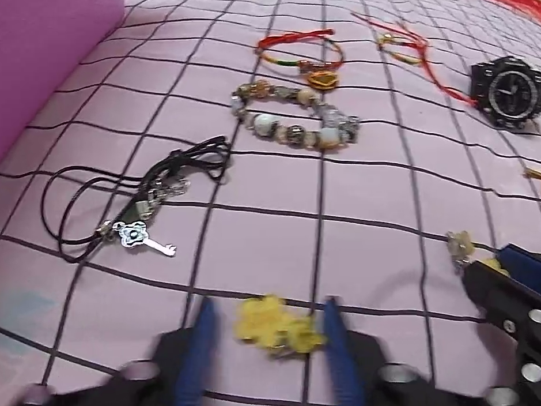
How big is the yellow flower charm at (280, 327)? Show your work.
Actual span ~ 3.1 cm
Edge pixels: (240, 309), (319, 345)
Span in pixels = sqrt((319 - 240)**2 + (345 - 309)**2) = 87 px
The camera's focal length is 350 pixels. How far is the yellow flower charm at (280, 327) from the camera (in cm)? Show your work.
Depth = focal length * actual span / span in pixels = 350 * 3.1 / 87 = 12.5 cm
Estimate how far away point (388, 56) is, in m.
0.260
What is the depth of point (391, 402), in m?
0.072
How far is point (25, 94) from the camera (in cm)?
16.5
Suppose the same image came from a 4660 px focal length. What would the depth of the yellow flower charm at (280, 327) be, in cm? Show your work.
Depth = focal length * actual span / span in pixels = 4660 * 3.1 / 87 = 166.0 cm
